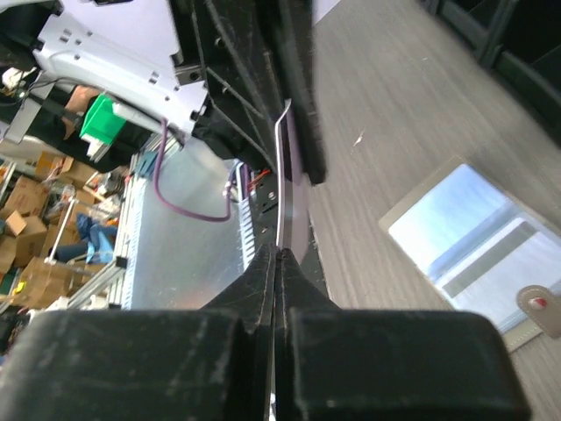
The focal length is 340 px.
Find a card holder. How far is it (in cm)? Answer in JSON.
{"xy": [476, 243], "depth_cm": 29.1}
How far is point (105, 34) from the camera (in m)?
0.628
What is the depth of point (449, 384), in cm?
3.0
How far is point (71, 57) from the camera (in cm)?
39.6
